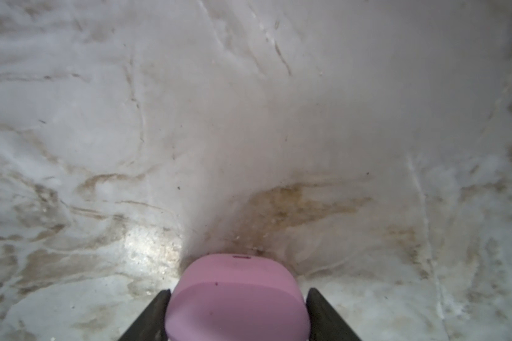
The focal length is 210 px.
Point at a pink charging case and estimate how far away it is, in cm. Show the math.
Pixel: (238, 317)
Endpoints: (168, 303), (309, 321)
Apparent size = √((309 - 168)² + (321 - 303)²) = 142 px
Physical size ≈ 5.6 cm
Depth = focal length · physical size / apparent size = 210 · 5.6 / 142 = 8.3 cm
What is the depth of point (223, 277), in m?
0.084
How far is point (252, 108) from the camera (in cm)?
8.9
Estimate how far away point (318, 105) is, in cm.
8.8
